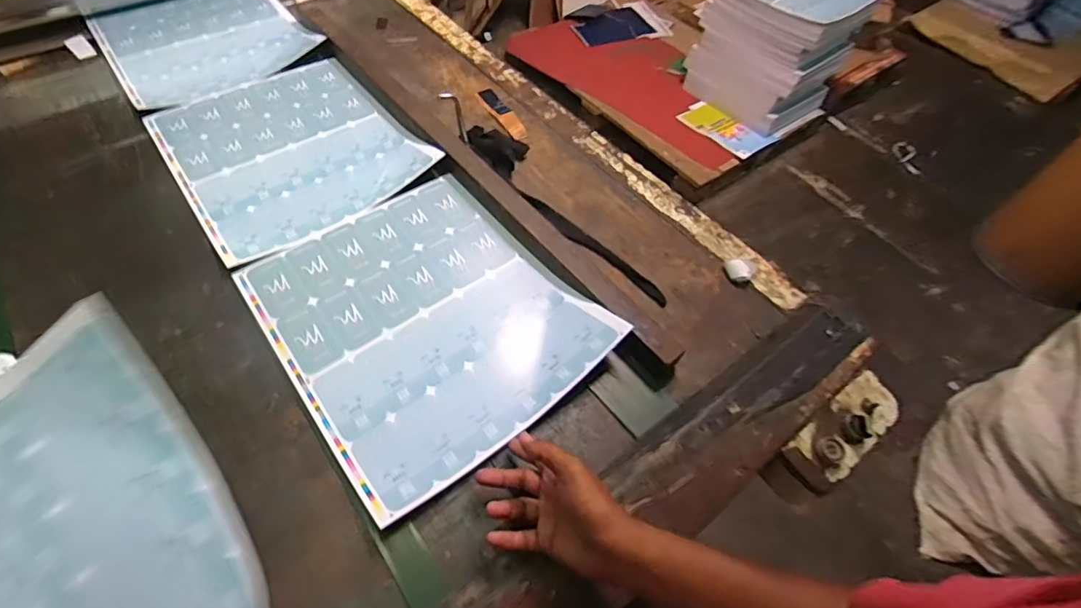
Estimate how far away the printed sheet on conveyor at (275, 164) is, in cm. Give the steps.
Edge pixels: (219, 256), (442, 150)
Real size: about 40.4 cm
Size in the image = sqrt((442 - 219)^2 + (256 - 150)^2) = 247 px
Focal length: about 540 px
Depth = focal length * real size / size in the image = 540 * 40.4 / 247 = 88.3 cm
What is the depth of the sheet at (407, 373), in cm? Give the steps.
Edge pixels: (356, 493), (632, 325)
Real size: about 41.2 cm
Size in the image = sqrt((632 - 356)^2 + (493 - 325)^2) = 323 px
Depth = focal length * real size / size in the image = 540 * 41.2 / 323 = 68.9 cm
